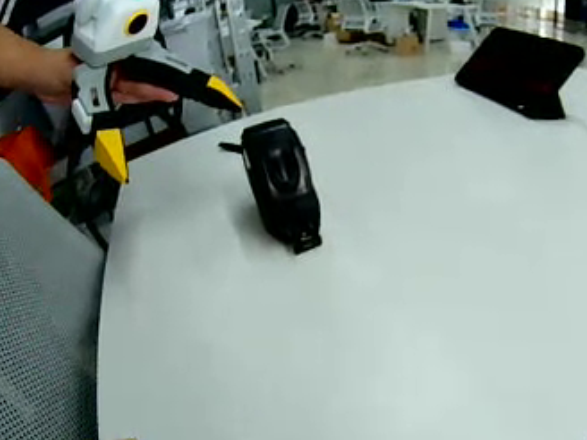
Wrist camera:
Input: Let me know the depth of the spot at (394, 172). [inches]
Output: About 14.8 in
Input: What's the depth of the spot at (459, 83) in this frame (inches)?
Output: About 23.7 in
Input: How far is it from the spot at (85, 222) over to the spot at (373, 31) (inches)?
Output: About 163.5 in
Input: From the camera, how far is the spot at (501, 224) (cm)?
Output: About 27.3 cm
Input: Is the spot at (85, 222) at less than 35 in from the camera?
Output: No
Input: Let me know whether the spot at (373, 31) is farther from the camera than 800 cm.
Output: No
